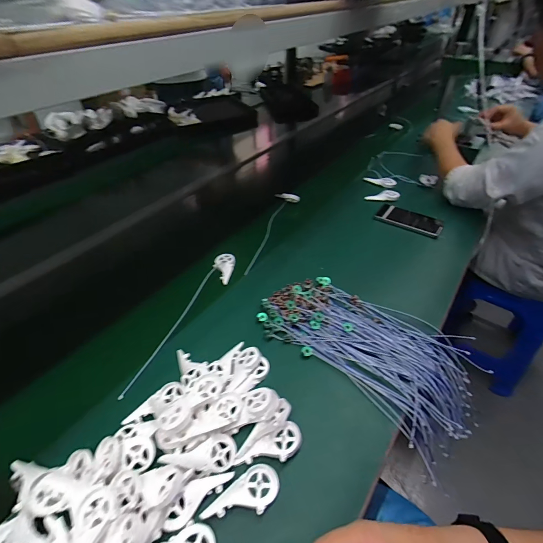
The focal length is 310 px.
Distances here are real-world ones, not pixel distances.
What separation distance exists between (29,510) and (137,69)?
8.264 feet

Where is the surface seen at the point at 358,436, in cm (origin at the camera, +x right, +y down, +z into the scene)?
(13.0, 24.8, 46.6)

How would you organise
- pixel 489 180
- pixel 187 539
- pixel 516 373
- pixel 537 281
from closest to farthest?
pixel 187 539
pixel 489 180
pixel 537 281
pixel 516 373

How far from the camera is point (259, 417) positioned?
0.43m

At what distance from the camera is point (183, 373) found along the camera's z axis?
1.680 feet

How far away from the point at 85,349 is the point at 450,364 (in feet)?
2.26

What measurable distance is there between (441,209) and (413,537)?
891 mm

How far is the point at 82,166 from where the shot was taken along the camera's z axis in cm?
120.6

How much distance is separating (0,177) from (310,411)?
3.968ft

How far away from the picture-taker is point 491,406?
1298 millimetres

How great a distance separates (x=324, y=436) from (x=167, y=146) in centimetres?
135.4

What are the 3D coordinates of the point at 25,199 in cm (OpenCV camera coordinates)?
(-87.2, -25.7, 110.3)

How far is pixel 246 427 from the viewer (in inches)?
17.62

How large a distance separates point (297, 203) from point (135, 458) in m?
0.74

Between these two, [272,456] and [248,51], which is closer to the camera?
[272,456]

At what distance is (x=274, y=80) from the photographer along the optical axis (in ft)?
6.23

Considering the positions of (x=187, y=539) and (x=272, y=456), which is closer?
(x=187, y=539)

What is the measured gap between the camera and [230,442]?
0.42m

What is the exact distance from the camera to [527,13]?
786mm

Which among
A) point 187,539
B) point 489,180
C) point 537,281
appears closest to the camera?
point 187,539

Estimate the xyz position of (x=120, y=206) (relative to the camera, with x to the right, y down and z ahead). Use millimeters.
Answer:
(-666, -289, 1375)

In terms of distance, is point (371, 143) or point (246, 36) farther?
point (246, 36)

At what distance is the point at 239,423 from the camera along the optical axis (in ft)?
1.44
